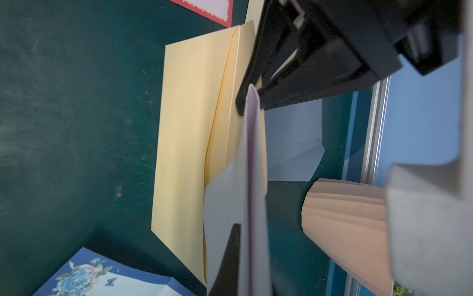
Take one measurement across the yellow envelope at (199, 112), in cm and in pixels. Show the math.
Actual size ~ 21.0 cm
Opposite edges: (178, 258), (211, 33)
Apparent size = sqrt((211 - 178)**2 + (258 - 33)**2) = 227 px
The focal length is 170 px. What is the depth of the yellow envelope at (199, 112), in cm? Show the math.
Distance from the camera = focal length * actual size / apparent size = 170 * 21.0 / 227 = 15.7 cm
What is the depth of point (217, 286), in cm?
6.1
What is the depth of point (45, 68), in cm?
15.3
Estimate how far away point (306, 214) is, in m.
0.396
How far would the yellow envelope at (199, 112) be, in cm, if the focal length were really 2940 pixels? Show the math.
Distance from the camera = focal length * actual size / apparent size = 2940 * 21.0 / 227 = 272.0 cm
